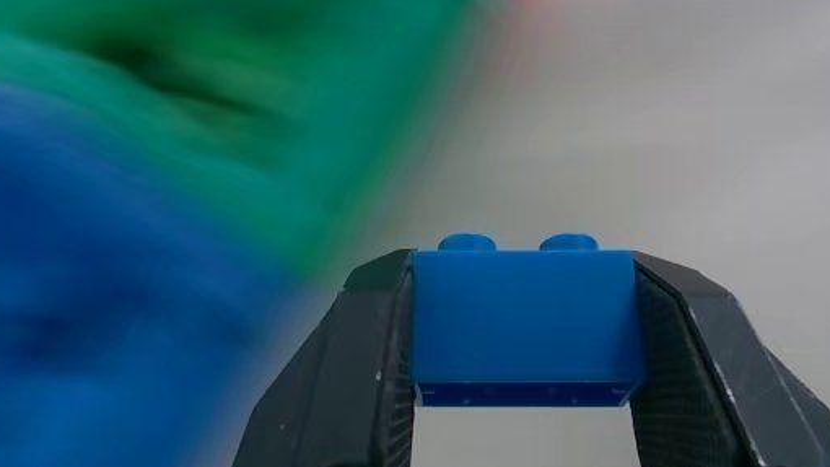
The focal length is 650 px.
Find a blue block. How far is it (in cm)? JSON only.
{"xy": [515, 327], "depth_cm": 8.9}
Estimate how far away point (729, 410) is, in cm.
6.3
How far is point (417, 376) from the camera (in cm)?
8.7
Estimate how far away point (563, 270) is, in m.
0.09
